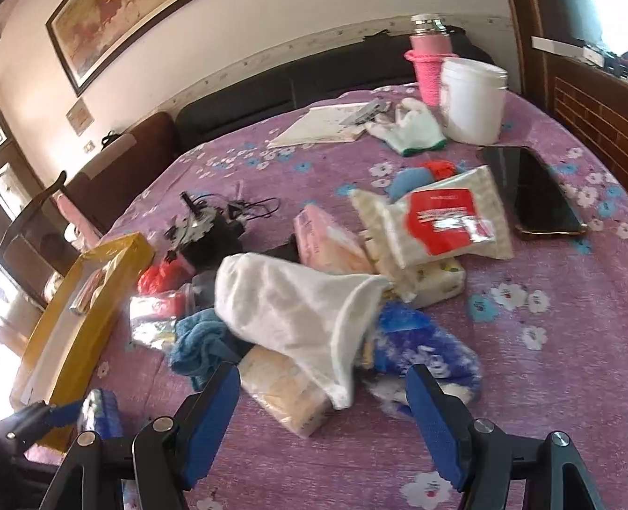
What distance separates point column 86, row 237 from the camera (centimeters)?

124 cm

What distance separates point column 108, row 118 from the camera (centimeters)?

175 cm

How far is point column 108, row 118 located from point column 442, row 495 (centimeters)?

277 cm

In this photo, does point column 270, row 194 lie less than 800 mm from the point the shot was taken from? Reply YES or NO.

YES

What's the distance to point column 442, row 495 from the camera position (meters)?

0.10 m

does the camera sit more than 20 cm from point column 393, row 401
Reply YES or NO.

NO

